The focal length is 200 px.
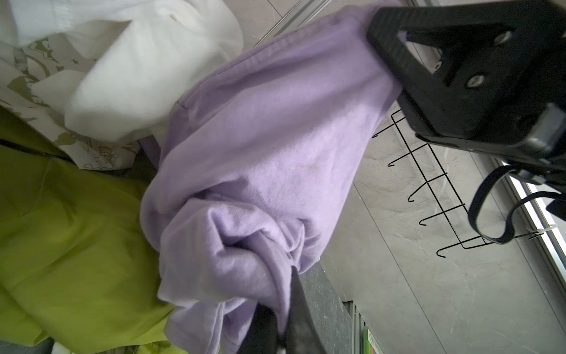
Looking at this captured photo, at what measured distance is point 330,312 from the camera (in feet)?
1.629

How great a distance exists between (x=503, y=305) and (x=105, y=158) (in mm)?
827

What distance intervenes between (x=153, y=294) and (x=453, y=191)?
0.586 m

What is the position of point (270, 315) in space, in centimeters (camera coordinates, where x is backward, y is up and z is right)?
(-7.0, -4.9, -0.4)

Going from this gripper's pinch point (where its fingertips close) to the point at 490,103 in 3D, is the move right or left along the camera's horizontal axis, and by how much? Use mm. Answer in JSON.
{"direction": "right", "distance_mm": 97}

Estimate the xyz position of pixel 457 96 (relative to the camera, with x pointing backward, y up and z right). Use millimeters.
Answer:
(-100, 34, 88)

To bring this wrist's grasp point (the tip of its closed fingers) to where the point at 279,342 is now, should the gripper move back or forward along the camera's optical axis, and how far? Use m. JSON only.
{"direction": "back", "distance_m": 0.031}

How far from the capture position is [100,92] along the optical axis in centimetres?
14.4

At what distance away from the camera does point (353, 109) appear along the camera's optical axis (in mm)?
104

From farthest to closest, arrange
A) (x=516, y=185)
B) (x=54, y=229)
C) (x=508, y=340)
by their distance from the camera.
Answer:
(x=508, y=340) → (x=516, y=185) → (x=54, y=229)

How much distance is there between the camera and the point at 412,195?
0.490 metres

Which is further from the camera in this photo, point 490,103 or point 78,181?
point 78,181

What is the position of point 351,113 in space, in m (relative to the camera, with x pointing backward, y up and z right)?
(-0.103, 0.027, 0.036)

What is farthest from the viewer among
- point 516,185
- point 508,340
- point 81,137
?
point 508,340

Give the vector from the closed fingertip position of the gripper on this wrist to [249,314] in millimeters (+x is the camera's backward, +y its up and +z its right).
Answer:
(0, -14, -15)

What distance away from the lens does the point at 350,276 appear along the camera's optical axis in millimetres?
613

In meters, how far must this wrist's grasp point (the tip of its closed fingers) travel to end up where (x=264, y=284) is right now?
0.028

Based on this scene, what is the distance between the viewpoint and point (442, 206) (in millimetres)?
474

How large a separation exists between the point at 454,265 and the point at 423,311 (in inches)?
6.36

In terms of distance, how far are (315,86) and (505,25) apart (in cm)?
9.1

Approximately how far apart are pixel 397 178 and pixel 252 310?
0.507 meters

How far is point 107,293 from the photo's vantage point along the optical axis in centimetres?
16.0

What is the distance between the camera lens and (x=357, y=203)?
0.551m

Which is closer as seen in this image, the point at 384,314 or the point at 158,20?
the point at 158,20

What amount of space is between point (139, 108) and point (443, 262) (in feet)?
2.248

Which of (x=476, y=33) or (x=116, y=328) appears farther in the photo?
(x=116, y=328)

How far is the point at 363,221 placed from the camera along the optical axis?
1.825 feet
